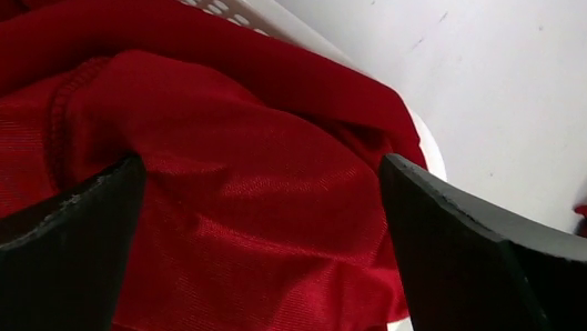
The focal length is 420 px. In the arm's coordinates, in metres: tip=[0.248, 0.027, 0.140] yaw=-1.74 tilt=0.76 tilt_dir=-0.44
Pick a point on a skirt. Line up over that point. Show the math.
Skirt: pixel (240, 211)
Spot straight below the gripper: (262, 162)
Offset right in the image ≈ -0.010 m
Offset up in the image ≈ -0.014 m
Image right, in the arm's axes = (cos(yaw), sin(yaw)) = (cos(-1.74), sin(-1.74)) = (-0.168, -0.986)
Image up, in the arm's axes = (-sin(yaw), cos(yaw)) = (0.986, -0.168)
Move = offset right × image right + offset up × image up = -0.010 × (-0.168, -0.986) + (-0.014) × (0.986, -0.168) = (-0.012, 0.012) m
New position = tip + move = (0.248, 0.027) + (-0.012, 0.012) = (0.236, 0.039) m
Length of the move = √((-0.012)² + 0.012²) = 0.017 m
Lined up before moving (within 0.02 m)? 0.017 < 0.02, so yes
